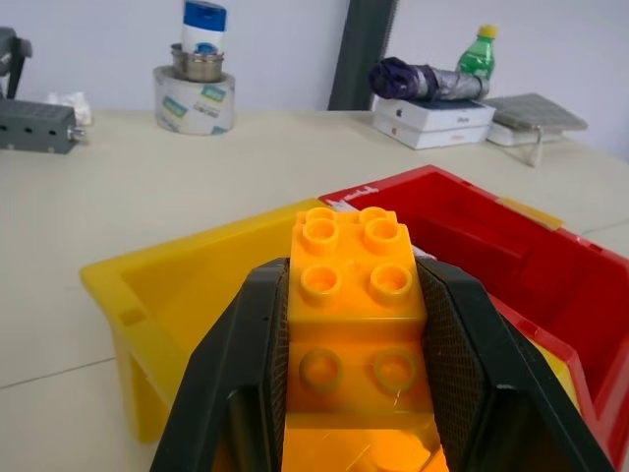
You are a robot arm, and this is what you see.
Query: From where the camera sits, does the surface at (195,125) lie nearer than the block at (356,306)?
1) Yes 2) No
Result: 2)
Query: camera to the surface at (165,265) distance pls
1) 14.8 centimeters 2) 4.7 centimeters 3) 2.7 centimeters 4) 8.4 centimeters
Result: 1)
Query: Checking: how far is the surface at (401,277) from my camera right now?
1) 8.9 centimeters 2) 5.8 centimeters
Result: 1)
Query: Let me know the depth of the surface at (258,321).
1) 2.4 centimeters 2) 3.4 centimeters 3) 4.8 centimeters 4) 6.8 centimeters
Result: 4)
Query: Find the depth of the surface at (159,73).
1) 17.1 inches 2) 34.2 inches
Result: 1)
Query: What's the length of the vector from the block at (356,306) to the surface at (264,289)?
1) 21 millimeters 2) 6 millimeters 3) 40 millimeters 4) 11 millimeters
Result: 1)
